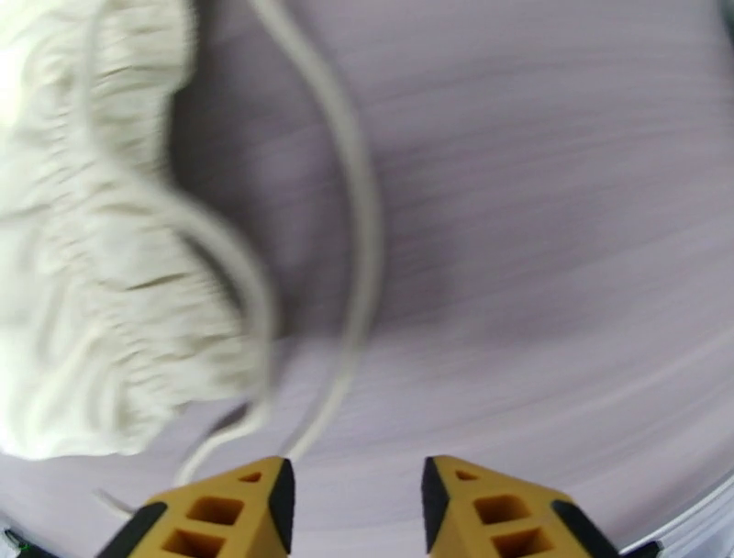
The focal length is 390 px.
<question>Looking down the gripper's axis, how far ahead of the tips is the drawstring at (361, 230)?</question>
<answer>0.052 meters ahead.</answer>
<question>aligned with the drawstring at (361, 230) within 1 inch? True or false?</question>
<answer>false</answer>
